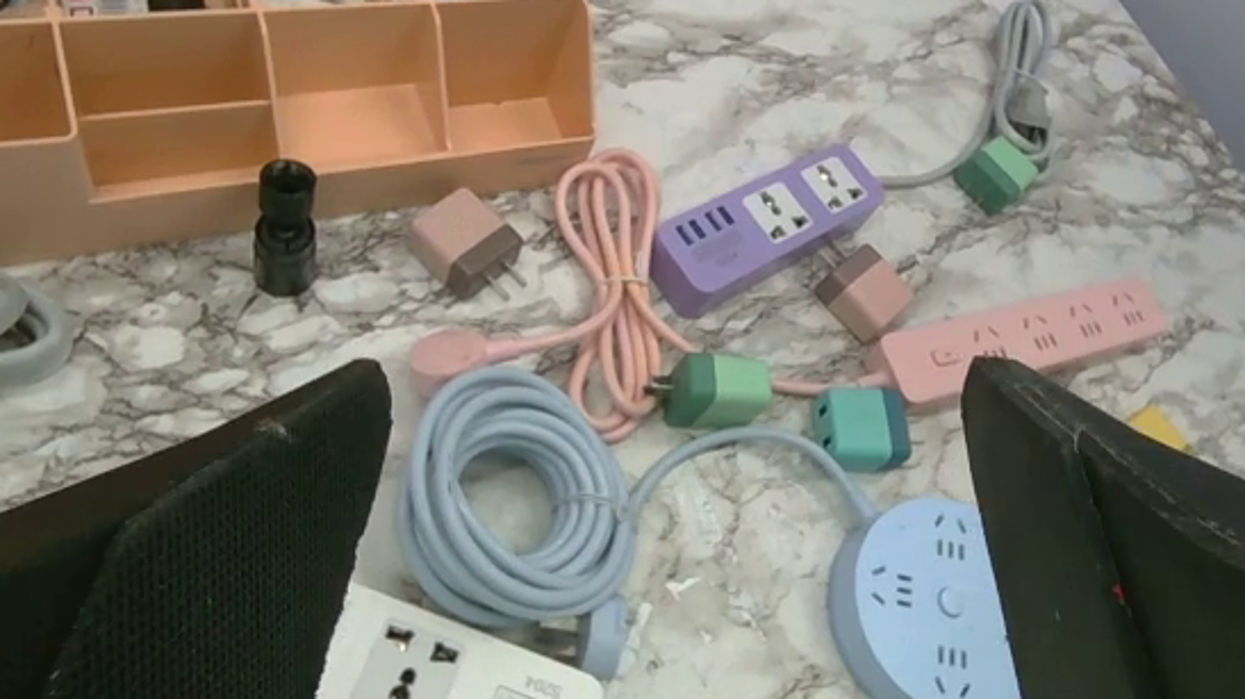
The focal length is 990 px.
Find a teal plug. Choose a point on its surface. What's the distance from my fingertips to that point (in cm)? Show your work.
Where the fingertips would meet: at (675, 378), depth ≈ 14.9 cm
Teal plug: at (859, 424), depth ≈ 52.9 cm
Ahead = object depth - fingertip depth = 52.9 - 14.9 = 38.0 cm
Right of the fingertips ≈ 8.0 cm
Down from the fingertips ≈ 7.2 cm
Straight-line distance = sqrt(ahead^2 + right^2 + down^2) = sqrt(38.0^2 + 8.0^2 + 7.2^2) = 39.5 cm
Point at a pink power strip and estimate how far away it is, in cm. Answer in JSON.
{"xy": [1045, 333], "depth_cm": 61.0}
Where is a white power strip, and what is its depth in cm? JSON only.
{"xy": [435, 688], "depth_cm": 38.6}
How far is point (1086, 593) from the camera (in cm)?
10.3
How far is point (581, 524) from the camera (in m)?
0.435
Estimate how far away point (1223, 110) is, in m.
0.889
